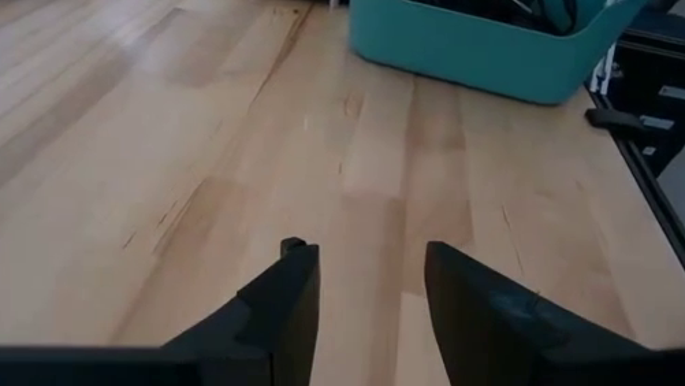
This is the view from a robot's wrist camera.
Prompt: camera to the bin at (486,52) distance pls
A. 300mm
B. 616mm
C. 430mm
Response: C.

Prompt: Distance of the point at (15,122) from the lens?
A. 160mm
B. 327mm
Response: B.

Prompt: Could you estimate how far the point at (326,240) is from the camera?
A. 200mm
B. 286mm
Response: B.

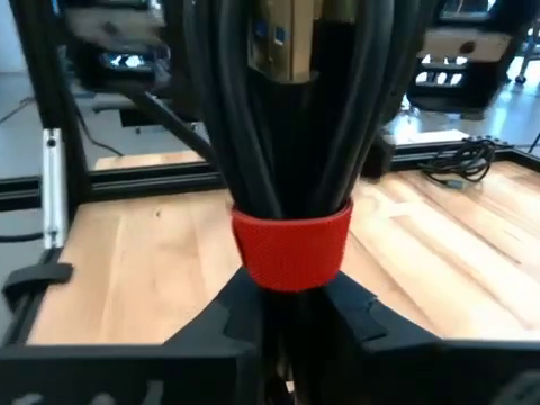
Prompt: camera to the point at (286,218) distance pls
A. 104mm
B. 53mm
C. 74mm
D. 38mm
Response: C.

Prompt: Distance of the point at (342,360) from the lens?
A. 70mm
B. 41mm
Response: A.

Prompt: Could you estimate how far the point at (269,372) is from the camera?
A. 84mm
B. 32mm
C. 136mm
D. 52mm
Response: A.

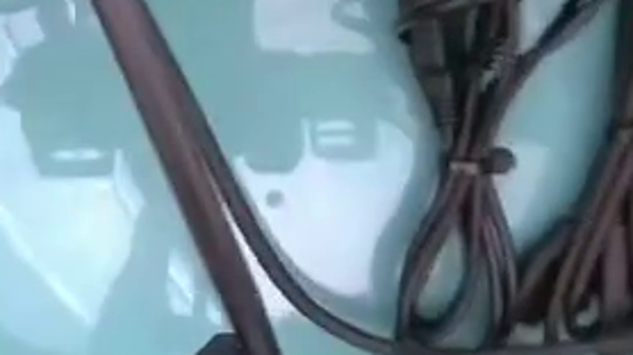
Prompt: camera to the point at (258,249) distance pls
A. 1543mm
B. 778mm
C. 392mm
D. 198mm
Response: D.

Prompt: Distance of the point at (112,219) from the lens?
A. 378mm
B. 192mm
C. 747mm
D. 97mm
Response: B.

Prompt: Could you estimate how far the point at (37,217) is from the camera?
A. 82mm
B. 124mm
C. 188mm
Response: C.

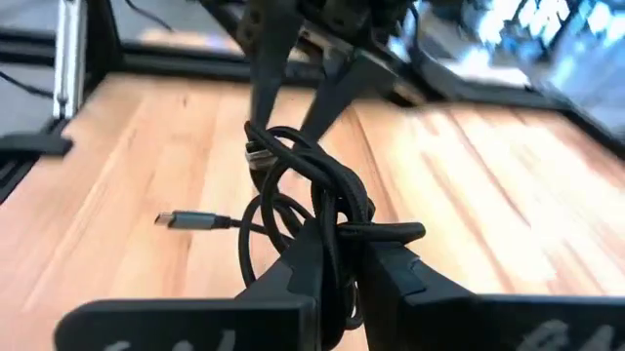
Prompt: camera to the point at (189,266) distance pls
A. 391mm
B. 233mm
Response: B.

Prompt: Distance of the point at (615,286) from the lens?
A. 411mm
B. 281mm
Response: B.

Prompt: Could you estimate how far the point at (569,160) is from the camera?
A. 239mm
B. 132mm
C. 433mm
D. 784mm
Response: C.

